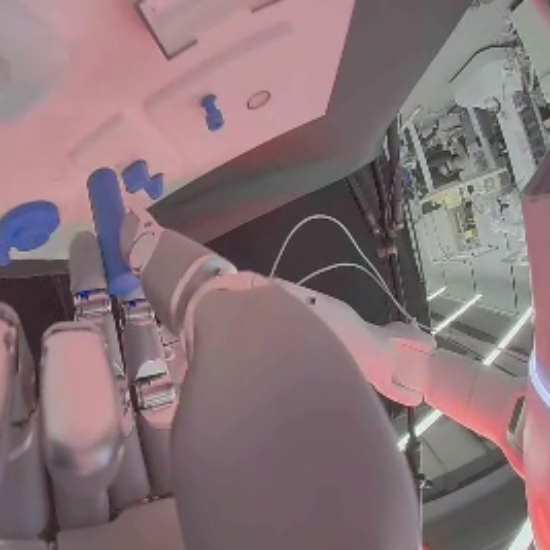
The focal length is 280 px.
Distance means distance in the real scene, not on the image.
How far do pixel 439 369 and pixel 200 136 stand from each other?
1.517 feet

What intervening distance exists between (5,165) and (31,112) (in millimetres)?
48

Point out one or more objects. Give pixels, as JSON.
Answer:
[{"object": "peg", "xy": [106, 231]}]

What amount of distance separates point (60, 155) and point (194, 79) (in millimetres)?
108

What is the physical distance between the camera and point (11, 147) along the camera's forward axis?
0.119m

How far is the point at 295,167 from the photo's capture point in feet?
1.610

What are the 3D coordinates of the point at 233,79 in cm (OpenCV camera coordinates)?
(-2.4, -11.8, 19.2)

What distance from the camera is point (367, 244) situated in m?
0.770

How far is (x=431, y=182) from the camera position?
3.031 m

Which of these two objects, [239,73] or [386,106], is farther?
[386,106]

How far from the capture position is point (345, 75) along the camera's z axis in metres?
0.262

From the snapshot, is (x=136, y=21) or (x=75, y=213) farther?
(x=75, y=213)

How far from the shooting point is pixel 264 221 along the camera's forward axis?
75.2 centimetres

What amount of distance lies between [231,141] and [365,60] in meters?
0.153

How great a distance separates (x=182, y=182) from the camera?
1.066 ft

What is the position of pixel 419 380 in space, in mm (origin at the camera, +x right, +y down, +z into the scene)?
(254, 132, 444)

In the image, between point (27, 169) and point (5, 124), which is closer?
point (5, 124)

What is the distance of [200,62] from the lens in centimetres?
16.2
